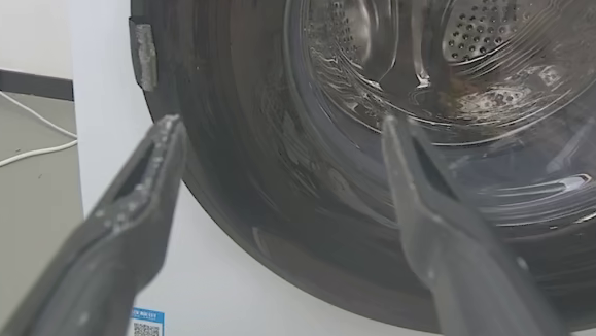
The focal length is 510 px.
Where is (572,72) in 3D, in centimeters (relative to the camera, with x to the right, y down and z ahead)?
(22.7, -7.9, 40.8)

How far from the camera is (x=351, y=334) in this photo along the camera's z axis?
1.878 ft

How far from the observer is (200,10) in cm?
32.4

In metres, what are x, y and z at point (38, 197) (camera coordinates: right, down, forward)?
(-0.460, 0.050, 0.904)

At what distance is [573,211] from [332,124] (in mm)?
206

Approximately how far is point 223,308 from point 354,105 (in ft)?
0.876

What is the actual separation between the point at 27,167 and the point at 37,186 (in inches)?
2.63

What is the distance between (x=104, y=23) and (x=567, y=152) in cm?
38.4

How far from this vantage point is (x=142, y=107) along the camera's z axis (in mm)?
402

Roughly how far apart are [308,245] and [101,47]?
0.228 m

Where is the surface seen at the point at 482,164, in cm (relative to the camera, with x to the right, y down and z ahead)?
(16.3, -0.4, 45.0)

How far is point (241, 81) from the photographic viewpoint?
363 millimetres

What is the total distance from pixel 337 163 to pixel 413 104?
0.295 feet

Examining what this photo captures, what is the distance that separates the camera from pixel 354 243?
43.5 cm

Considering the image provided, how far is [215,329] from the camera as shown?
0.578 meters

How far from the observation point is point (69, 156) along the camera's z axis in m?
0.990

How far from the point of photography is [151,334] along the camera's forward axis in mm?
584

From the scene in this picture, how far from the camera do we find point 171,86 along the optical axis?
0.354 m

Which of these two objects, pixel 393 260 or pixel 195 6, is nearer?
pixel 195 6
